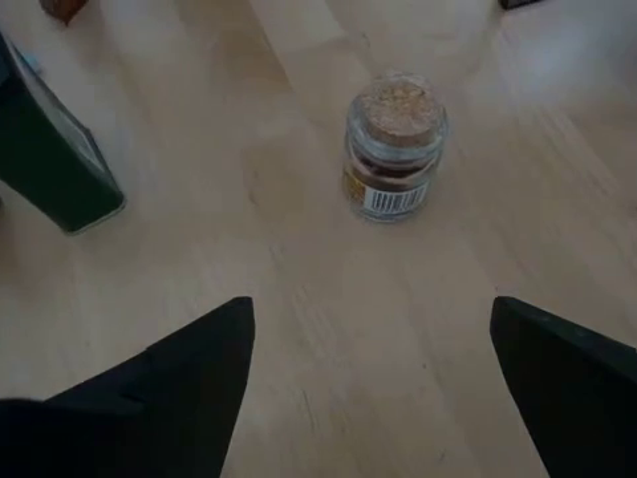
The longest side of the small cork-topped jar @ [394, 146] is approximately 0.063 m.
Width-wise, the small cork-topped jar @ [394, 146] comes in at 0.038 m.
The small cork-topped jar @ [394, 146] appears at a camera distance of 0.158 m.
